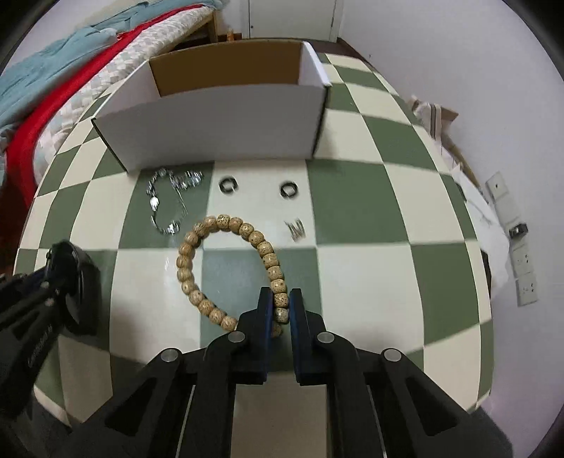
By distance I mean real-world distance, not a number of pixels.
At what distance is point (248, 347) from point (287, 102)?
13.4 cm

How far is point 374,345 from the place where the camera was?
115 mm

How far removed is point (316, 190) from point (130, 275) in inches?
5.85

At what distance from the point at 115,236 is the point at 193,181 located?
7.8 cm

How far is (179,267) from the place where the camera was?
4.97 inches

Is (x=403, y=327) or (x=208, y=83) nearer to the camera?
(x=403, y=327)

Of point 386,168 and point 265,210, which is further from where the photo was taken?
point 386,168

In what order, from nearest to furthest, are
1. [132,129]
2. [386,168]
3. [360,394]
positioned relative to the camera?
[360,394], [132,129], [386,168]

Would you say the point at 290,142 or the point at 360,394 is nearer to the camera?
the point at 360,394

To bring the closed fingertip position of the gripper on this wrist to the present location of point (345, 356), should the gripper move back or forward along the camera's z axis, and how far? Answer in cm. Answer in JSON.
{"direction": "back", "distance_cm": 6.7}

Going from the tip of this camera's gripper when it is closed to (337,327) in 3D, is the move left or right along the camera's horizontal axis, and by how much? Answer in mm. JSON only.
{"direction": "right", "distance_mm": 33}

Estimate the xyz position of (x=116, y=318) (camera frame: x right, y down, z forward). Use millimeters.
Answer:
(-114, 55, 112)

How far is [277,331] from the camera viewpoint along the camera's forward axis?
0.382ft

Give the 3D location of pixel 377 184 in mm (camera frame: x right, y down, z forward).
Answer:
(79, -45, 162)

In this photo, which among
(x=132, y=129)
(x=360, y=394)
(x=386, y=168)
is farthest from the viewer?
(x=386, y=168)

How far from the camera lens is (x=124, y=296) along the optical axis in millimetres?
118

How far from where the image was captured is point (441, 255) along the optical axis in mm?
141

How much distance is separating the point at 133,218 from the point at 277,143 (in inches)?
4.95

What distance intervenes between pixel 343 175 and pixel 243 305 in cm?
12.2

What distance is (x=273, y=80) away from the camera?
0.631 feet

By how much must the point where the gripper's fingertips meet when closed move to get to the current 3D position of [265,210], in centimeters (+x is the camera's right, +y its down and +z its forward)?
(-1.2, -5.6, 1.8)

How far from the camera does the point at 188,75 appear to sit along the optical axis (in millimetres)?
172

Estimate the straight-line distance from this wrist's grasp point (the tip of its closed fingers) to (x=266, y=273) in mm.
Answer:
19

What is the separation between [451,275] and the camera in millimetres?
134

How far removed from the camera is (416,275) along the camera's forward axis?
133mm

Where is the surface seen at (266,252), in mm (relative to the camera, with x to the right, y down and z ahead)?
(-9, 8, 132)

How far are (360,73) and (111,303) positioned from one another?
0.423 meters
